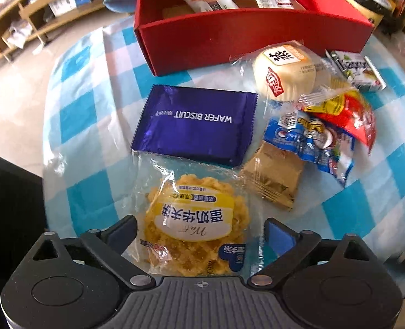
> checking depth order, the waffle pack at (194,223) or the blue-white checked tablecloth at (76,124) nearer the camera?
Should be the waffle pack.
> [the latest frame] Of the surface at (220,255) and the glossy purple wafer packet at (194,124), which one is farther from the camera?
It would be the glossy purple wafer packet at (194,124).
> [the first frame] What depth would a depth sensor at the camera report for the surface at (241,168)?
I'd say 0.161 meters.
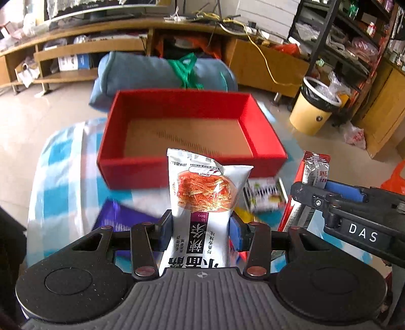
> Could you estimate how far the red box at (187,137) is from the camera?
The camera is 0.362 meters from the red box at (187,137).
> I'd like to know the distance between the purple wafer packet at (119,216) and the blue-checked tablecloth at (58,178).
About 0.146 meters, straight-line.
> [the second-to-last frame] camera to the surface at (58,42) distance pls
0.714 meters.
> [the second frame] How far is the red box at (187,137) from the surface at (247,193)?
Roughly 0.158 meters.
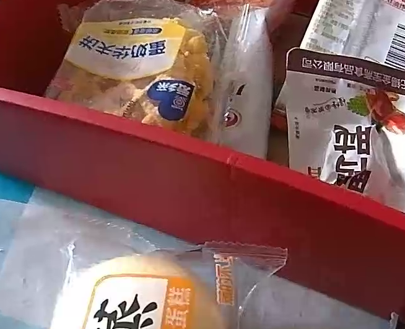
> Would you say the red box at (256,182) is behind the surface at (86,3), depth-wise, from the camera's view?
No.
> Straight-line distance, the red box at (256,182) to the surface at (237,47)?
My estimate is 0.111 meters.
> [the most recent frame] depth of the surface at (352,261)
Somewhere near 0.146 meters.
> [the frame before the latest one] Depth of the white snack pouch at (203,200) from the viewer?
0.134 meters.
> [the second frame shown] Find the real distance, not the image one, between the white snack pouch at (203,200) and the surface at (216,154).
They're about 0.221 meters apart.
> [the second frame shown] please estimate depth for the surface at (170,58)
0.808 meters or so.
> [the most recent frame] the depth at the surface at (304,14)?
I'd say 0.271 meters.
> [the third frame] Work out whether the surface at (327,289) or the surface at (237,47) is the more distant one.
The surface at (237,47).
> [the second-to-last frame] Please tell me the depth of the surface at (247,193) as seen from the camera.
It's about 0.289 meters away.
